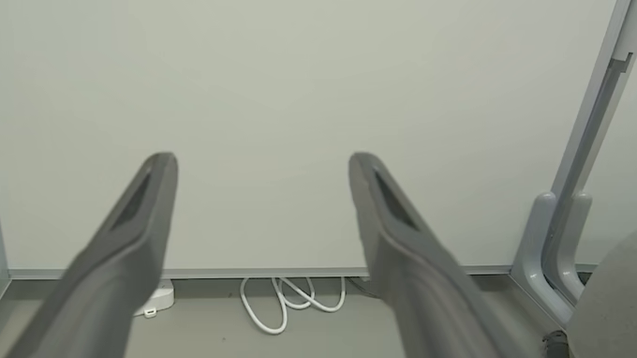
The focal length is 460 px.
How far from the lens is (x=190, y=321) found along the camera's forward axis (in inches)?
31.21

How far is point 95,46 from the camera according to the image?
587 millimetres

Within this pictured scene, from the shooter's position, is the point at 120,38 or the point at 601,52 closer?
the point at 120,38

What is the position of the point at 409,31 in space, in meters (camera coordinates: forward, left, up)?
(0.674, -0.134, 0.218)

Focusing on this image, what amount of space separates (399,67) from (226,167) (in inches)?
12.13

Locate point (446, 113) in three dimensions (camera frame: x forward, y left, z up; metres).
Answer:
(0.751, -0.203, 0.106)

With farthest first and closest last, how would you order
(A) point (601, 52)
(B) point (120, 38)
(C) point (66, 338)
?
(A) point (601, 52) > (B) point (120, 38) > (C) point (66, 338)

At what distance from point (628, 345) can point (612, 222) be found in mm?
410

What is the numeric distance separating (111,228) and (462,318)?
2.43 inches

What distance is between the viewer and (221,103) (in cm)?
66.3

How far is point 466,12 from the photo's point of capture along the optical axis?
0.679m

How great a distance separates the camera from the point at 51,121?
24.44 inches

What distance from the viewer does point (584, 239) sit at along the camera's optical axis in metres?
0.956

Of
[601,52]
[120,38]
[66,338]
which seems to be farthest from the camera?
[601,52]

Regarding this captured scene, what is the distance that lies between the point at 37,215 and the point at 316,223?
0.448 metres

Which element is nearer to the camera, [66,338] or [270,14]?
[66,338]

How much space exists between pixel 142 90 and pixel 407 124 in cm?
41.2

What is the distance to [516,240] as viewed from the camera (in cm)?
91.4

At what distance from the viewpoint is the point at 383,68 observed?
0.692 metres

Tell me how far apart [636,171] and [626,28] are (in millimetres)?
284

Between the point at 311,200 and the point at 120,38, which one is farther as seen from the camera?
the point at 311,200

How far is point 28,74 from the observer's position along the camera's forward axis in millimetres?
585

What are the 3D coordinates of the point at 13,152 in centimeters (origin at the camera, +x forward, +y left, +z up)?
(63.0, 44.7, 3.7)
